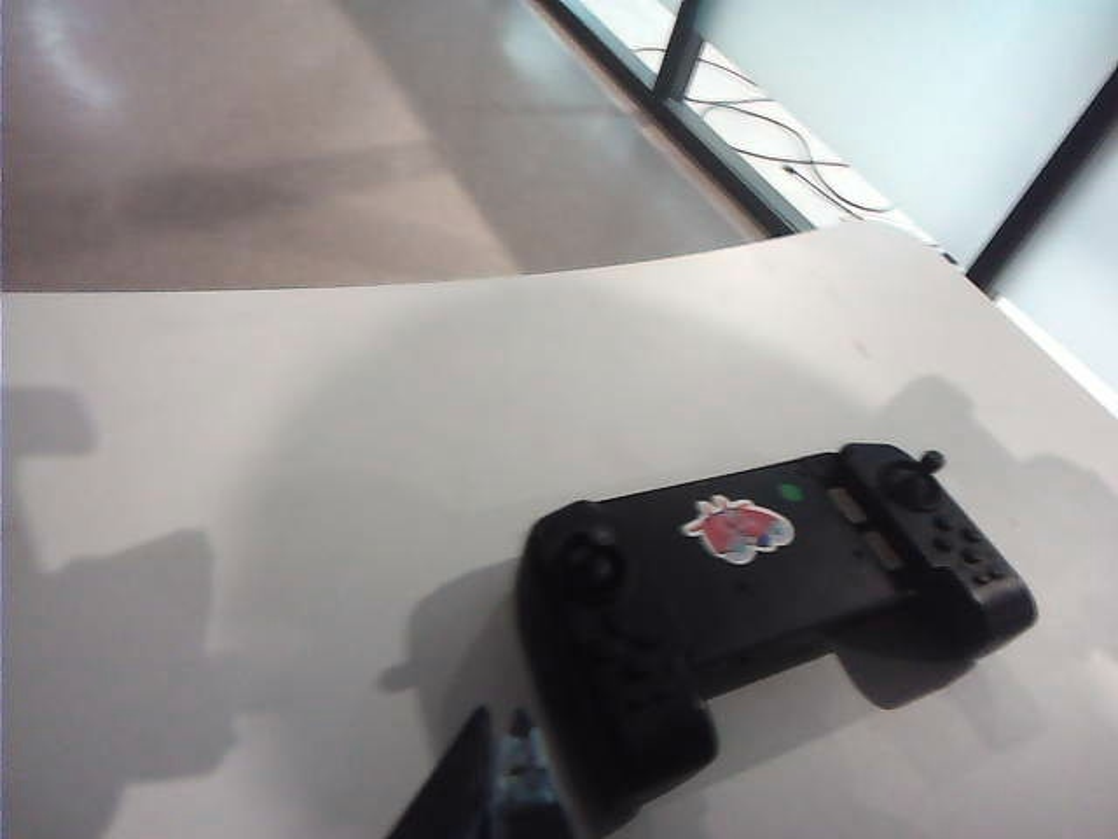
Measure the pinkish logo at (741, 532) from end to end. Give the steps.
True span ≈ 3.7 cm
Edges: (699, 514), (777, 547)
Span in the image = √((777 - 699)² + (547 - 514)²) = 85 px
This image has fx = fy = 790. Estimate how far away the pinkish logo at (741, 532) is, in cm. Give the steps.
Depth = focal length · true span / span in the image = 790 · 3.7 / 85 = 34.4 cm
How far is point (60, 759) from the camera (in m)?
0.245
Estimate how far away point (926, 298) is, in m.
0.574
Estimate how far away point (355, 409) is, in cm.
36.9
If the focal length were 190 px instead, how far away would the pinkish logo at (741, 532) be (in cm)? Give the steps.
Depth = focal length · true span / span in the image = 190 · 3.7 / 85 = 8.3 cm
